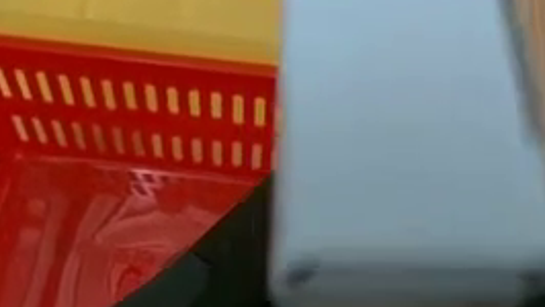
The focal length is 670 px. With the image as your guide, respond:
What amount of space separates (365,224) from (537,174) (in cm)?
1.4

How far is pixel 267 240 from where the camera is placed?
3.14 inches

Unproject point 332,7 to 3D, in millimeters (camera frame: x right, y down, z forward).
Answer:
(5, -12, 55)

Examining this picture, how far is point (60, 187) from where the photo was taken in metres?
0.239

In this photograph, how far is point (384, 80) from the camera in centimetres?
5.2

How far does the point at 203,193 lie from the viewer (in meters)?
0.240

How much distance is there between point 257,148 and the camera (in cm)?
22.5

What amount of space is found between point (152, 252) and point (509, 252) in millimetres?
195

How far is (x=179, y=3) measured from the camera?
28.2 cm

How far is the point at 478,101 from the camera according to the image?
0.169ft

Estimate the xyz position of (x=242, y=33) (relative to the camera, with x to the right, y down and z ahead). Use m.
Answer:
(-0.012, -0.051, 0.276)

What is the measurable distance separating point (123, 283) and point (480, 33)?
19.2 centimetres

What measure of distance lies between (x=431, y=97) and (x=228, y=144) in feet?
0.575

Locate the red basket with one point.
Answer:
(85, 203)

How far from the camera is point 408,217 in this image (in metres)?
0.047
